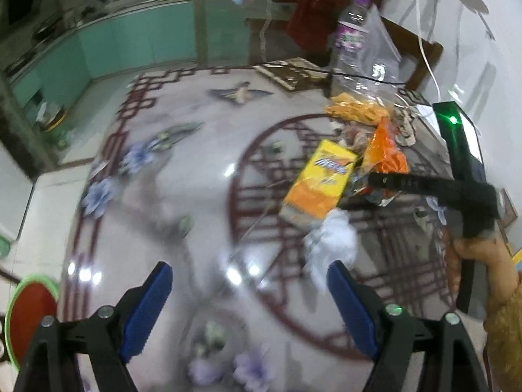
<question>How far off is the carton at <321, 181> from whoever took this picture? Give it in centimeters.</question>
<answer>That's 27.4cm.</answer>
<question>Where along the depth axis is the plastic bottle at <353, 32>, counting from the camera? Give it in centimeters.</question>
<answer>Around 30.9cm.</answer>
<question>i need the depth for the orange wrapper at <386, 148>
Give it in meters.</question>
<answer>Estimated at 0.278m.</answer>
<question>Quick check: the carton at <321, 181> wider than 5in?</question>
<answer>nope</answer>
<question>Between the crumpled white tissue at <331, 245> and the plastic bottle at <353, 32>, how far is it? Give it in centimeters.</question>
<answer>About 38.8cm.</answer>
